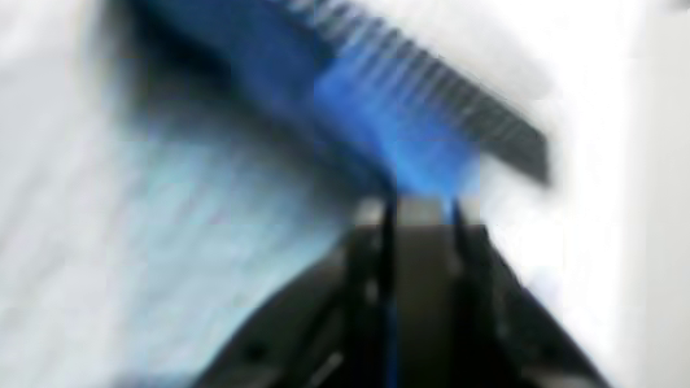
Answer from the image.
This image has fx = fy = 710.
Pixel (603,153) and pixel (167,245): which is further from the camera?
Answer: Pixel (603,153).
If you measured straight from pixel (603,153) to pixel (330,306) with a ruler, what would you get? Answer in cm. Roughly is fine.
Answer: 68 cm.
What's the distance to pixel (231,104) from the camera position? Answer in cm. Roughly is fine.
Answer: 44 cm.
